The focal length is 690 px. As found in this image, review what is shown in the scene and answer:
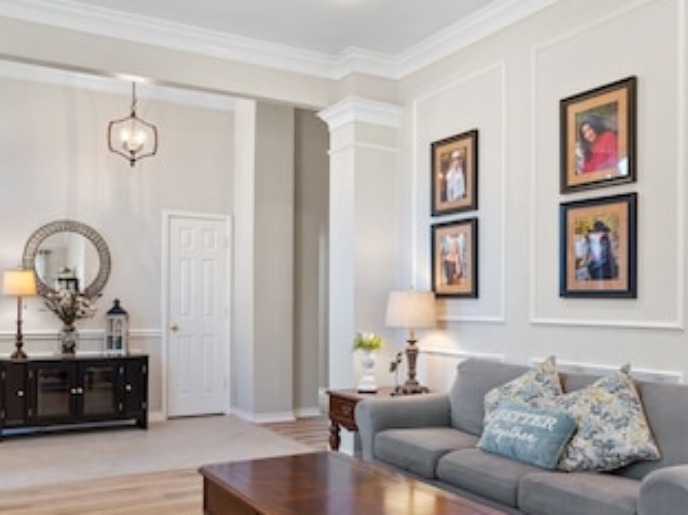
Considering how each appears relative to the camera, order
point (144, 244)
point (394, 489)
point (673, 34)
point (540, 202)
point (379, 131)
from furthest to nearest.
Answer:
point (144, 244) > point (379, 131) > point (540, 202) > point (673, 34) > point (394, 489)

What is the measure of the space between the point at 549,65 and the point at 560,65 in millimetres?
83

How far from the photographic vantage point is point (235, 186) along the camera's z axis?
752cm

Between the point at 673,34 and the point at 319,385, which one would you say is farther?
the point at 319,385

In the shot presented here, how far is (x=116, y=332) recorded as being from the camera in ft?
21.6

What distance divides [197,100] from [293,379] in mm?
3123

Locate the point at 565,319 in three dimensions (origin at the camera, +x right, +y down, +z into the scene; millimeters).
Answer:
(1247, 362, 3956)

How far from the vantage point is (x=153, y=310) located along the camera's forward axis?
6953 mm

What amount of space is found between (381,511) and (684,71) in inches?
99.2

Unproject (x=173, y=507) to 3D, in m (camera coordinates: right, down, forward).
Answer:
(-1.00, 1.47, 3.89)

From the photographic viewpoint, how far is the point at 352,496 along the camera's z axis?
2658 mm

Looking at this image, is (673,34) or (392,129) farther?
(392,129)

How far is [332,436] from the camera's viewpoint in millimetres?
4755

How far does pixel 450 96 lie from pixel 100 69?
2.36 meters

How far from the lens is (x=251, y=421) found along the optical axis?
699 cm

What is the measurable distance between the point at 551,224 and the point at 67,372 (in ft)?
14.3

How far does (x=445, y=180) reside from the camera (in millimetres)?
4914

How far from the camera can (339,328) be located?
527 cm

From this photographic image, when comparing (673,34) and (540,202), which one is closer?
(673,34)

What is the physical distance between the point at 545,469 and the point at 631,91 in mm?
1970

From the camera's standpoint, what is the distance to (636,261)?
357 cm

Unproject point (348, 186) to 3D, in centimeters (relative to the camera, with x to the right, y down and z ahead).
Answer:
(2, -52, 527)

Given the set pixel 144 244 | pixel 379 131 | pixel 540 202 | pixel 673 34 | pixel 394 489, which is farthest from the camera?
pixel 144 244
